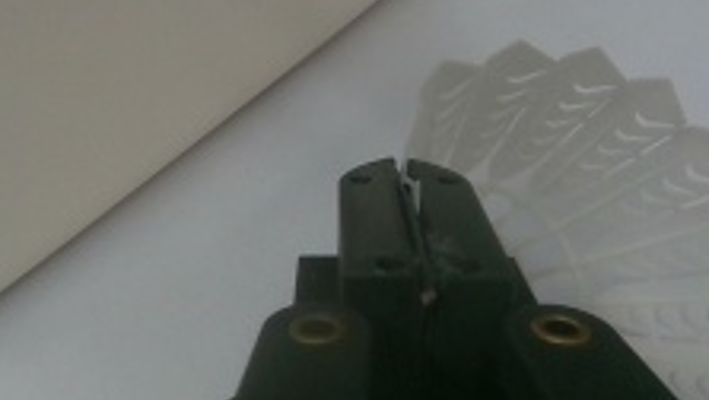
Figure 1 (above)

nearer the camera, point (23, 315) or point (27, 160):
Point (27, 160).
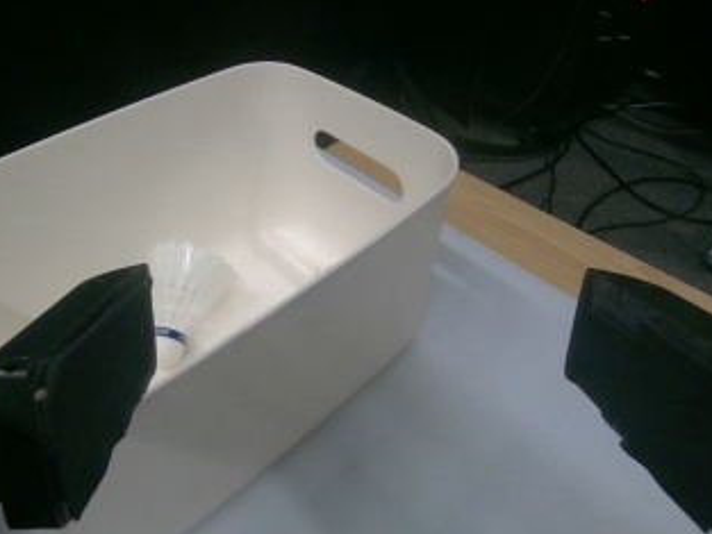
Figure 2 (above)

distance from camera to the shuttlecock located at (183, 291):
375 mm.
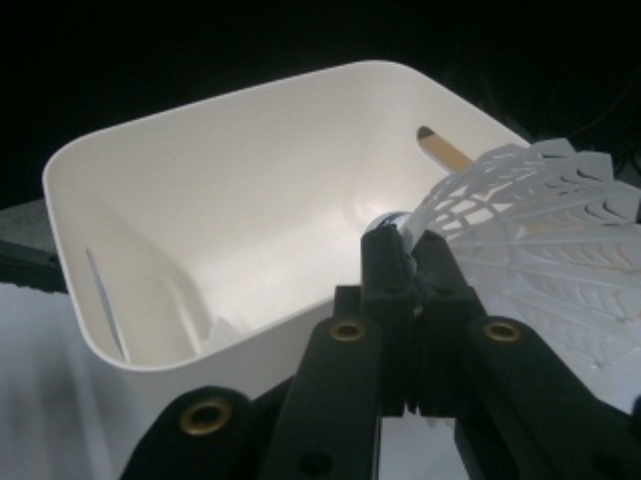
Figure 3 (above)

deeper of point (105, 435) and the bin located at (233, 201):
The bin located at (233, 201).
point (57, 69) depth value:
1057 mm.
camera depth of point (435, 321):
77 mm.
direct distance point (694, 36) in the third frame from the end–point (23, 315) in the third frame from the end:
222 mm.
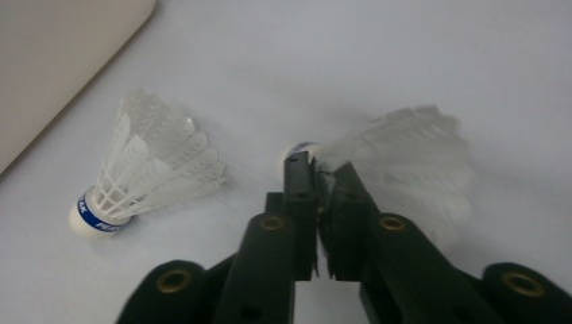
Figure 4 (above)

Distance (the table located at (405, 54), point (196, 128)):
137 mm.
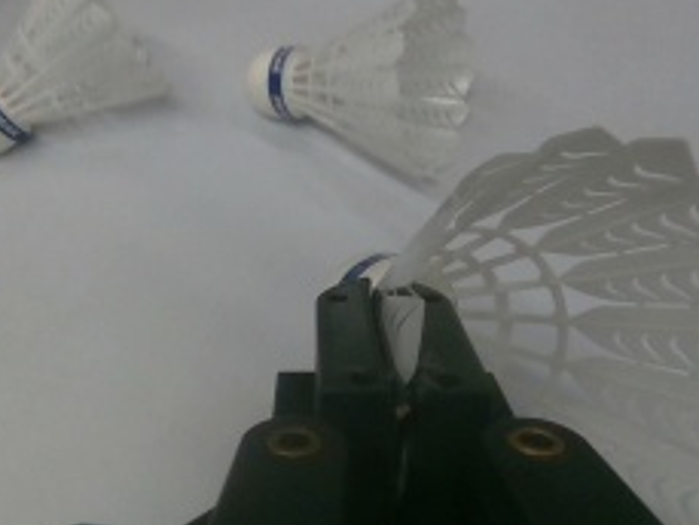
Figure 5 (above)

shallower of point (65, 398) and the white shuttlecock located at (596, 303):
The white shuttlecock located at (596, 303).
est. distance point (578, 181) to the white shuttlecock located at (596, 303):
33 mm.
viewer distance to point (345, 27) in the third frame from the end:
1303 mm.
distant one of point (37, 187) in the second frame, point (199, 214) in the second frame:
Point (199, 214) in the second frame.
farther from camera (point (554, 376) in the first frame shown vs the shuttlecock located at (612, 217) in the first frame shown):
The shuttlecock located at (612, 217) in the first frame shown.
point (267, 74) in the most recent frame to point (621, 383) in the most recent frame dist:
161 mm.
